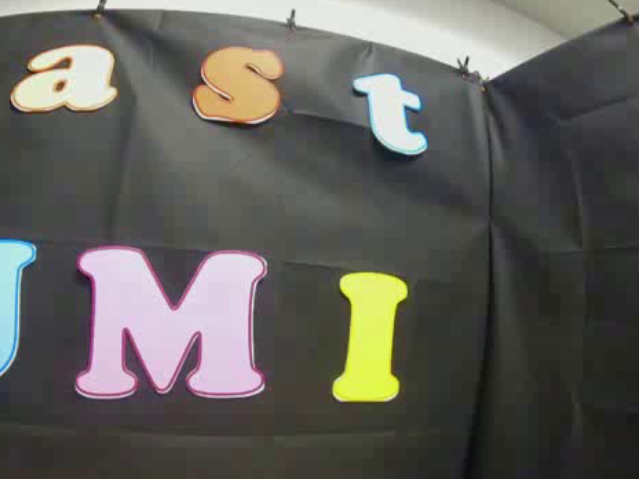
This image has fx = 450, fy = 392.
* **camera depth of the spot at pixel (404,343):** 0.92 m
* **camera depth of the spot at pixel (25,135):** 0.72 m
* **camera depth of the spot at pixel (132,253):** 0.74 m
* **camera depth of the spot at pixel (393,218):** 0.98 m
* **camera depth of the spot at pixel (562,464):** 0.77 m
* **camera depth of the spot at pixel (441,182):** 1.06 m
